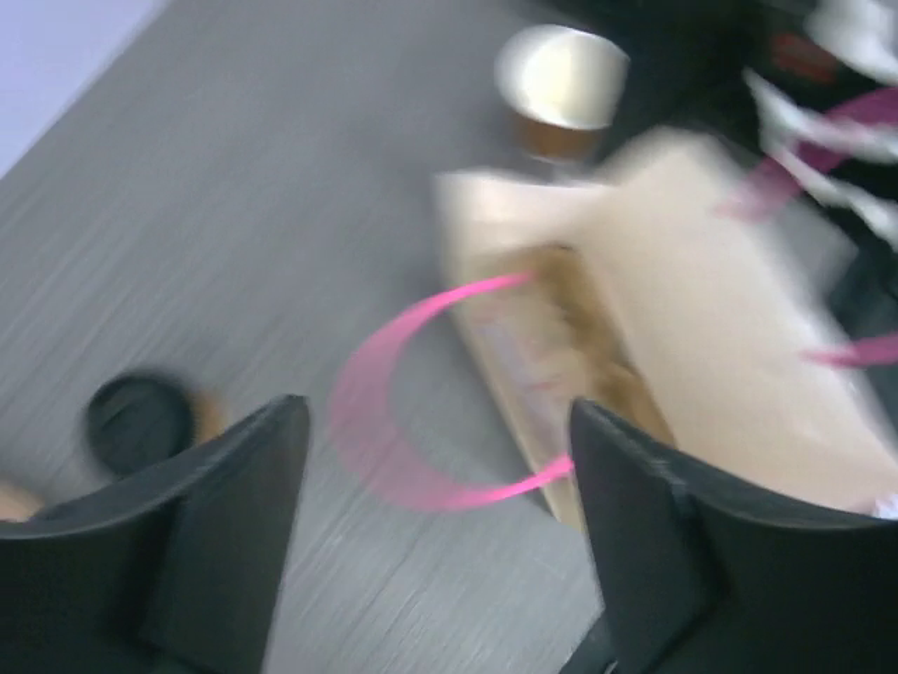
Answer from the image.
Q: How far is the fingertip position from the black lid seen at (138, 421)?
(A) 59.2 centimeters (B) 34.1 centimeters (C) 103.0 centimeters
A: B
